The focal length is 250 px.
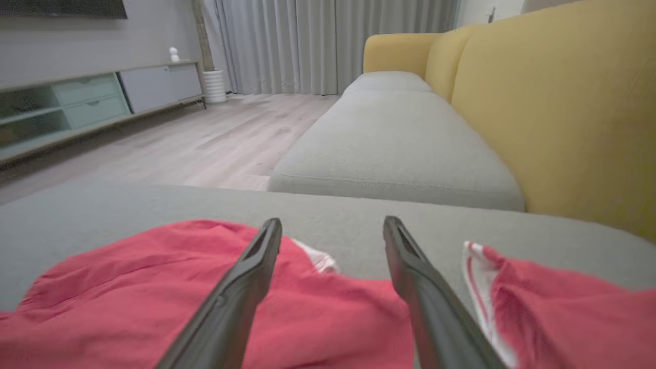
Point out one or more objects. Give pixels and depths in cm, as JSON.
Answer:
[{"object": "red garment", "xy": [128, 286], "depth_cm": 18.2}]

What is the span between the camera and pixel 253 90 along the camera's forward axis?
11.739ft

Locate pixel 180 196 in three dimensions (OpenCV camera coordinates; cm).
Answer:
(-24.0, -1.5, 40.8)

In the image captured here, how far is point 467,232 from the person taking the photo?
1.025 ft

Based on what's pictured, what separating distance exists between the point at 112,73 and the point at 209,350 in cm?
252.0

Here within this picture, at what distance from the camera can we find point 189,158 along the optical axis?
1.56 metres

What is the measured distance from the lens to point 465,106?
40.88 inches

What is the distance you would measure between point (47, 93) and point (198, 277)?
2.20 m

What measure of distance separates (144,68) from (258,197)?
7.841 ft

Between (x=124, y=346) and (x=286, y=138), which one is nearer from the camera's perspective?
(x=124, y=346)

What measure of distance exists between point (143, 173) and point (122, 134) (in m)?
1.03

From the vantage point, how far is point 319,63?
10.533ft

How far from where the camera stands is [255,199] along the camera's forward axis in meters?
0.40

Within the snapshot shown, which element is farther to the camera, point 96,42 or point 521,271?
point 96,42

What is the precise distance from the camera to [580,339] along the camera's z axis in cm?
15.2

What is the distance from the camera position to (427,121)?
2.624 feet

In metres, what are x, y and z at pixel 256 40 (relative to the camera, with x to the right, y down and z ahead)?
(-0.932, -2.135, 3.238)
